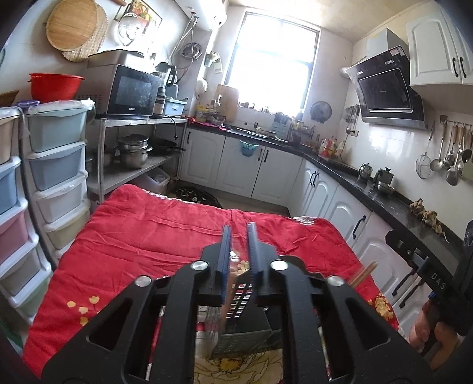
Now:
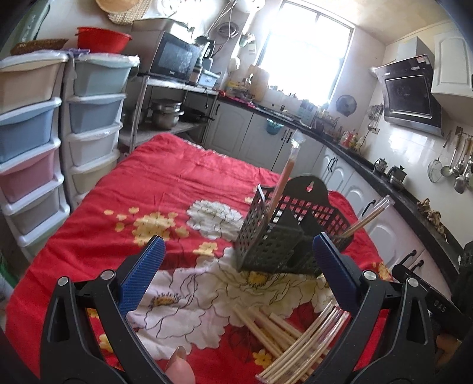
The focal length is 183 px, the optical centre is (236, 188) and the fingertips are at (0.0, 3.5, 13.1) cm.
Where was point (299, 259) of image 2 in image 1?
[276, 339]
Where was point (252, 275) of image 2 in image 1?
[224, 362]
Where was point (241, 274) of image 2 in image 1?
[211, 363]
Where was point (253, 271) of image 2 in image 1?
[224, 358]
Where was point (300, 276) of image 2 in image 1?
[280, 351]
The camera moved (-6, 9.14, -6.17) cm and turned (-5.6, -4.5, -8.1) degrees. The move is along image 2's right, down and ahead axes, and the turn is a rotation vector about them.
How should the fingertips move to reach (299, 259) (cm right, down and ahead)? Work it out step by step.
Match in image 1: (276, 339)
Lens distortion: too large to triangulate
Estimated depth ≈ 27.1 cm
Right of the camera ≈ 10.4 cm
Down from the camera ≈ 11.6 cm
From the fingertips = (right, down, depth) − fingertips = (10.4, 11.6, 27.1) − (0.0, 3.5, 13.1) = (10.4, 8.1, 14.0) cm
Is that point where the fingertips would close? no
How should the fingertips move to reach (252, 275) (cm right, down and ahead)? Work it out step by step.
Match in image 1: (224, 362)
Lens distortion: too large to triangulate
Estimated depth ≈ 25.3 cm
Right of the camera ≈ 2.5 cm
Down from the camera ≈ 13.1 cm
From the fingertips = (right, down, depth) − fingertips = (2.5, 13.1, 25.3) − (0.0, 3.5, 13.1) = (2.5, 9.6, 12.2) cm
Is that point where the fingertips would close? no
